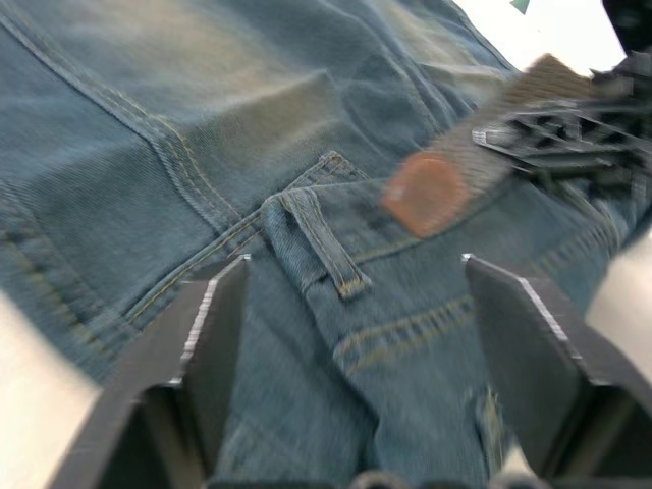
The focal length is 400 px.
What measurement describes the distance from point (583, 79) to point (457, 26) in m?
0.320

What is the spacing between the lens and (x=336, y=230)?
0.175 metres

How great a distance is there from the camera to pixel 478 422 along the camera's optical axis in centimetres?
14.1

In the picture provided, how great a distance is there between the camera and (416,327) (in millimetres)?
157

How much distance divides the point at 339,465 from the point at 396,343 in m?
0.046

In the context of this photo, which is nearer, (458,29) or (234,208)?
(234,208)

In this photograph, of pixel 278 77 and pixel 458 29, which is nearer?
pixel 278 77

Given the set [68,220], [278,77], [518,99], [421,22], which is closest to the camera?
[68,220]

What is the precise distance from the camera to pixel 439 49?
0.379 meters

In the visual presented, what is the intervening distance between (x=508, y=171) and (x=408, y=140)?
85 mm

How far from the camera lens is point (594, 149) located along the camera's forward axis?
171 millimetres

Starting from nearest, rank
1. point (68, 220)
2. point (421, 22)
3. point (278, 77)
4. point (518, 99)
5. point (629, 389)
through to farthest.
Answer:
point (629, 389) → point (68, 220) → point (518, 99) → point (278, 77) → point (421, 22)

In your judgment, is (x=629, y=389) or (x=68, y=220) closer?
(x=629, y=389)

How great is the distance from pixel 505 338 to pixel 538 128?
132 mm

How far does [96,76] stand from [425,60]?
0.262 metres

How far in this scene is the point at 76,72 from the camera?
0.582 feet

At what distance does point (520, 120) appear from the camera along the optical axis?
17.6 cm

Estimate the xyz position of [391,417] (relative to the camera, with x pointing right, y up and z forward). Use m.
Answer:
(0.022, -0.058, 0.135)

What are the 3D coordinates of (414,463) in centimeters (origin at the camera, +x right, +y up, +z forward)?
(2.9, -7.1, 12.8)

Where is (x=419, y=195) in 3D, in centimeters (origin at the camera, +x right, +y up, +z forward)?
(4.1, 2.2, 17.7)

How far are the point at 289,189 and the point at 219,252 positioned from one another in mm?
46

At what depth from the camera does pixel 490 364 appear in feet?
0.273

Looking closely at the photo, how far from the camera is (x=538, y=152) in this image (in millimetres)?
171
